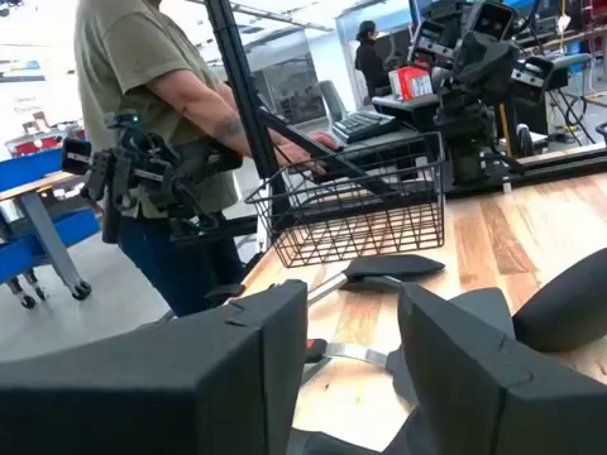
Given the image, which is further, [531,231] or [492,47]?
[531,231]

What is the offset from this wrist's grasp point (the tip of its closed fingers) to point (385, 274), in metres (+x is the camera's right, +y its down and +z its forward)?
(0.080, 0.036, 0.363)

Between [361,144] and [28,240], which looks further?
[28,240]

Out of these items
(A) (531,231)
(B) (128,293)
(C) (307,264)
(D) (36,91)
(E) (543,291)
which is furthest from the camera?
(D) (36,91)

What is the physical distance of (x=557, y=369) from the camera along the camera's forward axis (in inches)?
2.44

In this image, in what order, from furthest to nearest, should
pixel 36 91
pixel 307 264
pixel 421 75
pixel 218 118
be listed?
1. pixel 36 91
2. pixel 421 75
3. pixel 218 118
4. pixel 307 264

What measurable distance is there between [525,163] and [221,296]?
58.4 cm

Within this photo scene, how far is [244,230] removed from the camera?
89.0 centimetres

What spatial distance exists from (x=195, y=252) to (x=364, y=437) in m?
0.761

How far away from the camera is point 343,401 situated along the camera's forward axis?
34.4cm

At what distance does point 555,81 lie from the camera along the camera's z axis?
53.1cm

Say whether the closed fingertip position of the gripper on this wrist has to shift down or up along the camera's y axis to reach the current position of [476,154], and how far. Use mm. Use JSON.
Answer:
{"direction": "up", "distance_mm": 143}

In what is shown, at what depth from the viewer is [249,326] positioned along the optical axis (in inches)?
2.72

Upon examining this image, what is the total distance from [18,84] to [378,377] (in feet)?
17.444

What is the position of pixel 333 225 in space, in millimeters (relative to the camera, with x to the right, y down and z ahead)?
(55, -4, 758)

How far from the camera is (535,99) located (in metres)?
0.525

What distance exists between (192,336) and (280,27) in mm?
5371

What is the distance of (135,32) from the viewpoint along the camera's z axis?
827 mm

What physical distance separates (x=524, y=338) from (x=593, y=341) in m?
0.059

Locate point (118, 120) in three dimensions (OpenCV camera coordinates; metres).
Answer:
(-0.287, -0.166, 0.644)

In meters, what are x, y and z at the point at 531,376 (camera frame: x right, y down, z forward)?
(0.034, 0.022, 0.060)

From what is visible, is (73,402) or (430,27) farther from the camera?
(430,27)

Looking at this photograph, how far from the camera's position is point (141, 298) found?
3066mm

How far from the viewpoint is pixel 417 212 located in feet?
2.292

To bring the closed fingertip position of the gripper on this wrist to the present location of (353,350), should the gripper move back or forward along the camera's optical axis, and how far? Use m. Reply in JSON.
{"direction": "forward", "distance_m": 0.268}

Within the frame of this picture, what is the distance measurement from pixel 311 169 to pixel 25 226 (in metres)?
3.537

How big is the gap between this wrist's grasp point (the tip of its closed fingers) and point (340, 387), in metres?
0.281
